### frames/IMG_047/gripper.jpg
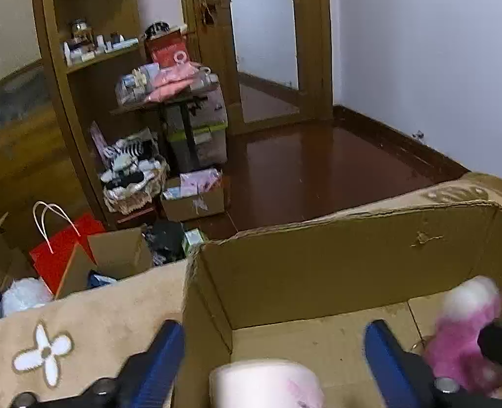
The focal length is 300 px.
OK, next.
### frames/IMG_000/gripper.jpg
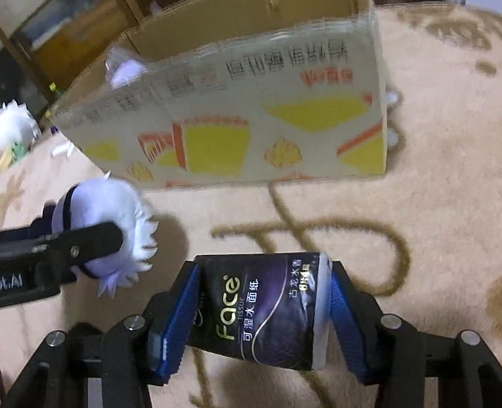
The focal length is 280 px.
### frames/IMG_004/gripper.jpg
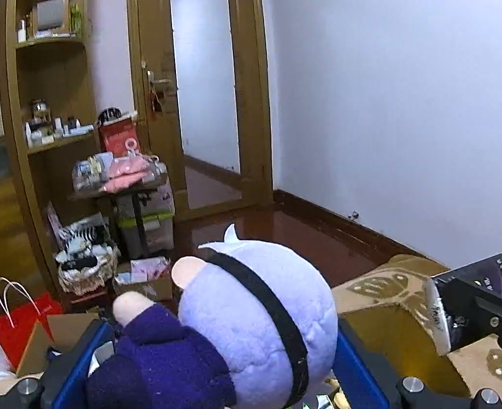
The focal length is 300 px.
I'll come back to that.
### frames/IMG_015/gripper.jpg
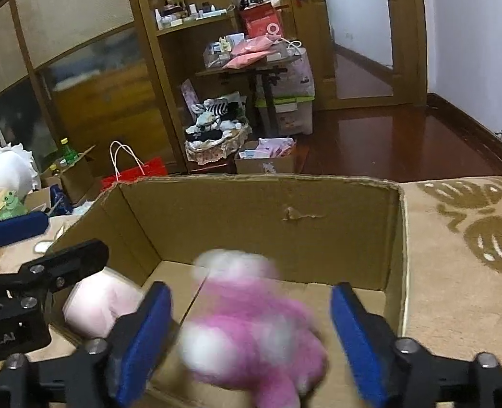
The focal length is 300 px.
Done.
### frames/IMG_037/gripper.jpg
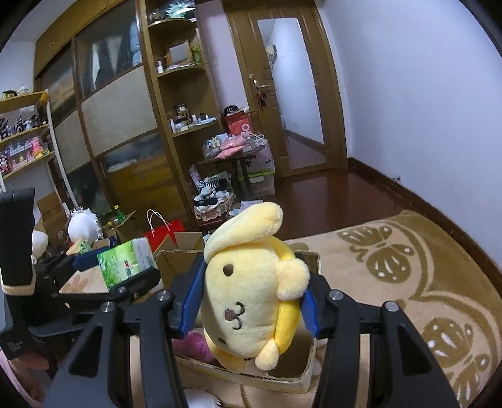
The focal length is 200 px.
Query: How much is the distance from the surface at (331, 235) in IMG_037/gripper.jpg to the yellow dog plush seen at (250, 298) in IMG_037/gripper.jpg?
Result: 13.7 inches.
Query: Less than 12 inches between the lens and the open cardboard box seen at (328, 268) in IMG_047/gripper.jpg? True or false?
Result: True.
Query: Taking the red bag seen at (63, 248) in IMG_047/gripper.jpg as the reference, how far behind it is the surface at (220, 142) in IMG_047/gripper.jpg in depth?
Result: 31.7 inches.
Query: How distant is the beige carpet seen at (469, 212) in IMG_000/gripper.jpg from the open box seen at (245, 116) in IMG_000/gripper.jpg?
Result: 5.7 inches.
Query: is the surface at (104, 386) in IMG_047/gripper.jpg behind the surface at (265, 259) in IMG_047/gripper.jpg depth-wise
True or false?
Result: False.
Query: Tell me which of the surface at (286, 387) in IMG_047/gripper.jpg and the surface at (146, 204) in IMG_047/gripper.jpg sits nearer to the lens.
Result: The surface at (286, 387) in IMG_047/gripper.jpg.
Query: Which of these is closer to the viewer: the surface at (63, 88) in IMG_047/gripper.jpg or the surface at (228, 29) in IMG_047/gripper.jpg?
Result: The surface at (63, 88) in IMG_047/gripper.jpg.
